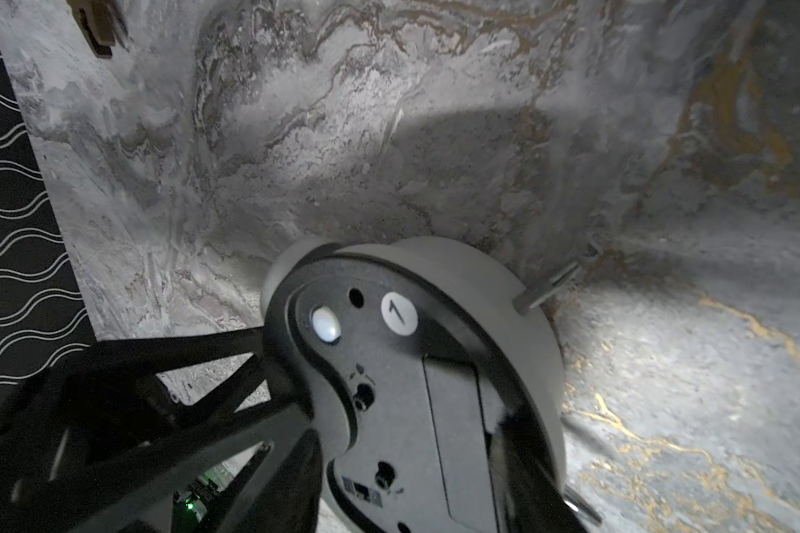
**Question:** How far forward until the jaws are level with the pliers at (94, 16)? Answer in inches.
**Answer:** 8.1 inches

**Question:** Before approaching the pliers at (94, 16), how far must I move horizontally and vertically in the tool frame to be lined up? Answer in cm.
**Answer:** 20.8 centimetres left, then 10.9 centimetres up

